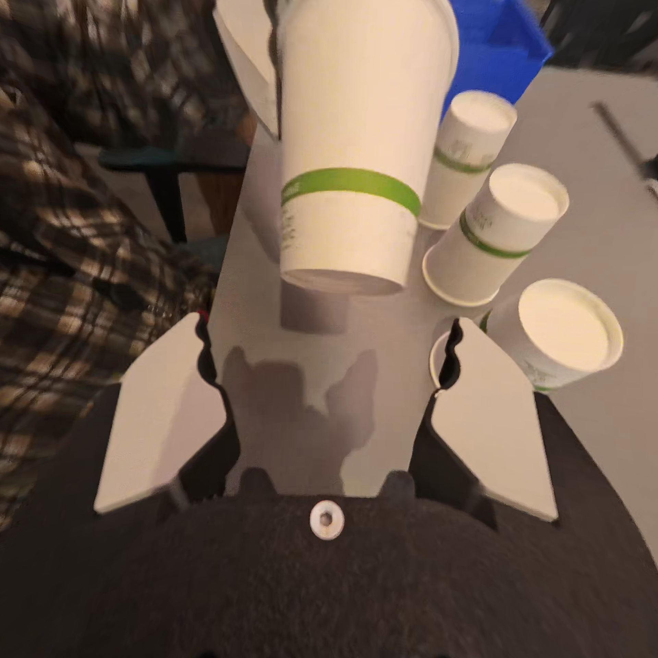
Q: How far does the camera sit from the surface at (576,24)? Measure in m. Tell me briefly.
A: Seen from the camera, the surface at (576,24) lies at a depth of 1.633 metres.
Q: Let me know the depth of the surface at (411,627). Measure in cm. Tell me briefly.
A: The surface at (411,627) appears at a camera distance of 3.8 centimetres.
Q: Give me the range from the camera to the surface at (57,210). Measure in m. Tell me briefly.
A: Relative to the camera, the surface at (57,210) sits at a depth of 0.253 metres.
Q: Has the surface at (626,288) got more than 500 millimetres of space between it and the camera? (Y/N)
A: N
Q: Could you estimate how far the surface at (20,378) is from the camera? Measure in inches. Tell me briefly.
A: From the viewpoint of this photo, the surface at (20,378) is 8.6 inches away.
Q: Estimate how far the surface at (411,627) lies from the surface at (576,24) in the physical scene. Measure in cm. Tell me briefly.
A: The surface at (576,24) and the surface at (411,627) are 283.6 centimetres apart.
